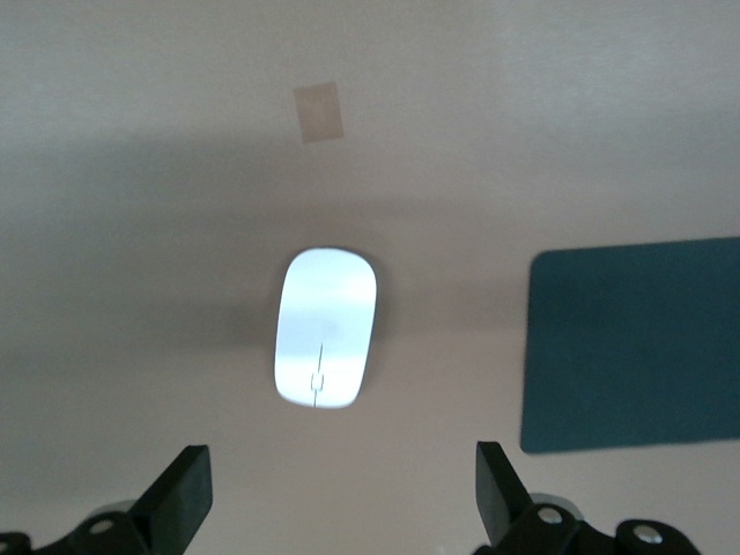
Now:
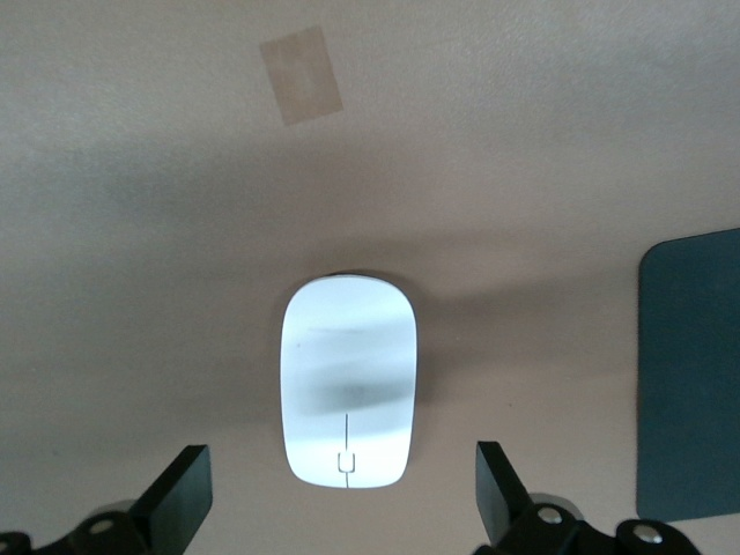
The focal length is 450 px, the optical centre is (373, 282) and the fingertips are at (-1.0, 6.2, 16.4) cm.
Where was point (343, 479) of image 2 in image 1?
[313, 396]
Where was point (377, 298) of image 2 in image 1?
[352, 267]
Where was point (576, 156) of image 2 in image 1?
[493, 187]
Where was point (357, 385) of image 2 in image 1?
[332, 325]
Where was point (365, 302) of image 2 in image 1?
[344, 268]
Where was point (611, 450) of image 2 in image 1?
[504, 395]
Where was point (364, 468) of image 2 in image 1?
[329, 388]
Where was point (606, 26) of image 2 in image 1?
[516, 108]
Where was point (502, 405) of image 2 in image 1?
[431, 352]
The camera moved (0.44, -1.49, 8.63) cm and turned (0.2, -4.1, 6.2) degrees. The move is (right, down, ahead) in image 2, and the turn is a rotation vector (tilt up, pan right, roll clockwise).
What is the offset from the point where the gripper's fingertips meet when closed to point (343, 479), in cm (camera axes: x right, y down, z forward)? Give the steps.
In image 1: (313, 396)
Lens distortion: small
Without the rotation = (313, 396) rotated by (-0.2, 4.1, -6.2) degrees = (358, 401)
Parallax in y = 401 − 479 = -78 px
Pixels from centre = 401 − 282 = 119 px
Depth = (focal length × move down − pixels from centre × move ahead) ÷ parallax = (450 × (-1.49) − 119 × 8.63) ÷ (-78) = (-670.5 − 1026.97) ÷ (-78) = -1697.47 ÷ (-78) = 21.8 cm
Right of the camera = (x − centre x) × depth ÷ focal length = (343 − 373) × 21.8 ÷ 450 = -1.5 cm
Down from the camera = (y − centre y) × depth ÷ focal length = (479 − 282) × 21.8 ÷ 450 = 9.5 cm
Offset = (right, down, depth) − fingertips = (-1.5, 9.5, 21.8) − (-1.0, 6.2, 16.4) = (-0.5, 3.3, 5.4) cm
Between the fingers? no
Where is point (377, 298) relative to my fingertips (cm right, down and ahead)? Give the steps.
In image 1: (352, 267)
Lens distortion: small
Without the rotation = (352, 267) rotated by (-0.2, 4.1, -6.2) degrees = (383, 269)
Parallax in y = 269 − 298 = -29 px
Pixels from centre = 269 − 282 = -13 px
Depth = (focal length × move down − pixels from centre × move ahead) ÷ parallax = (450 × (-1.49) − (-13) × 8.63) ÷ (-29) = (-670.5 − (-112.19)) ÷ (-29) = -558.31 ÷ (-29) = 19.3 cm
Right of the camera = (x − centre x) × depth ÷ focal length = (377 − 373) × 19.3 ÷ 450 = 0.2 cm
Down from the camera = (y − centre y) × depth ÷ focal length = (298 − 282) × 19.3 ÷ 450 = 0.7 cm
Offset = (right, down, depth) − fingertips = (0.2, 0.7, 19.3) − (-1.0, 6.2, 16.4) = (1.2, -5.5, 2.9) cm
Between the fingers? no
